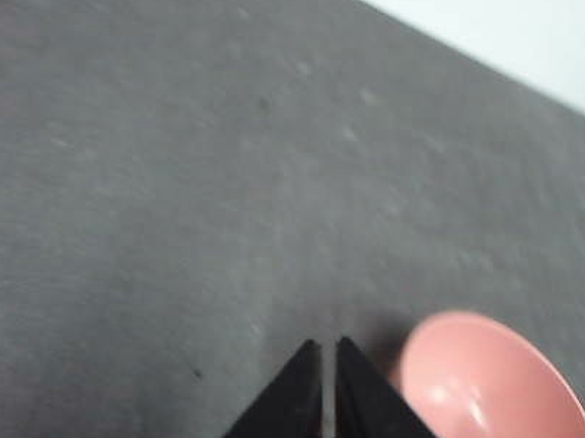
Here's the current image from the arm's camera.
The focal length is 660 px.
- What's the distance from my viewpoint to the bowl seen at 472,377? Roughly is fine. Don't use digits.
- Thirty-eight centimetres
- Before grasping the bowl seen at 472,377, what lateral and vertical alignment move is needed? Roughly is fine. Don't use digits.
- Right by eight centimetres and down by sixteen centimetres
